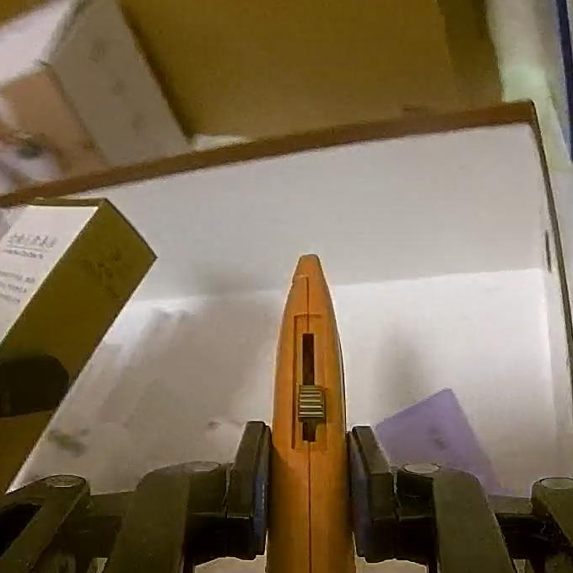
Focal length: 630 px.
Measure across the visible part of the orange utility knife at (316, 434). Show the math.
Real size ≈ 1.4 cm
Edge pixels: (273, 434), (345, 435)
Size in pixels = √((345 − 273)² + (435 − 434)²) = 72 px
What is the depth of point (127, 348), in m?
0.411
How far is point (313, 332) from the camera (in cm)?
14.7
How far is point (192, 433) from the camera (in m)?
0.351
